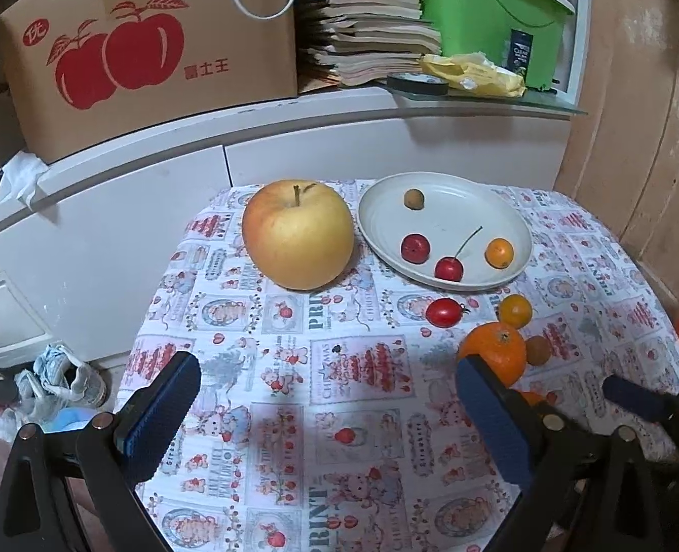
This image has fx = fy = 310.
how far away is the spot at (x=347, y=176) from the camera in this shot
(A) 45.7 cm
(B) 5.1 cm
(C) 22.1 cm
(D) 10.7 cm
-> A
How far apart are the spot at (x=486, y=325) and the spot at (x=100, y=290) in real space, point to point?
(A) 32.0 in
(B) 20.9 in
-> B
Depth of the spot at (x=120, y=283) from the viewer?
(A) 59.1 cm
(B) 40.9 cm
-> B
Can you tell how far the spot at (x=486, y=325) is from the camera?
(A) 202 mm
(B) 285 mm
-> A
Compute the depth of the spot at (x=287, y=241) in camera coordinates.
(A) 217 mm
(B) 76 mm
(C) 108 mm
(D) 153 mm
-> A
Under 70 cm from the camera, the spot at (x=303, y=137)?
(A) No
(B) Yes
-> B
